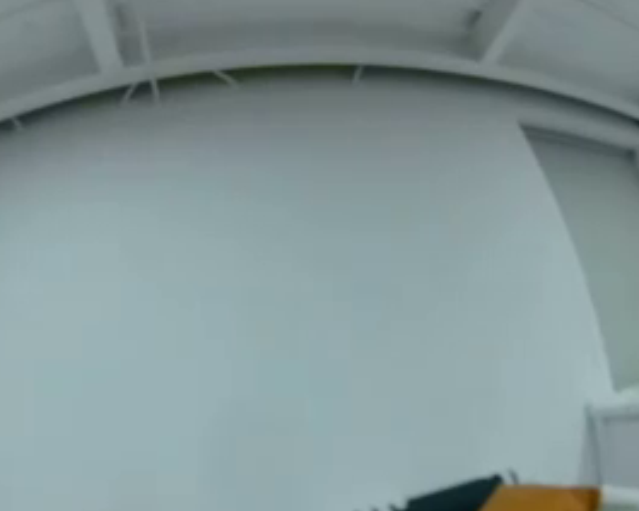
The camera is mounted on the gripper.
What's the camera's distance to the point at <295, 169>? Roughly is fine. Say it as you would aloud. one hundred sixty-eight centimetres
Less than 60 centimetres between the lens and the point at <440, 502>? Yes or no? no
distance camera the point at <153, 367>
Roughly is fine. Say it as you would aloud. one hundred seventeen centimetres
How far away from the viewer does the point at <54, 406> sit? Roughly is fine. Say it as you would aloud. one hundred four centimetres
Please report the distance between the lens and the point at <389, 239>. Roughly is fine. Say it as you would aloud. one hundred fifty-nine centimetres
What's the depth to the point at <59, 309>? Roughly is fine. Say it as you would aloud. one hundred twenty-one centimetres
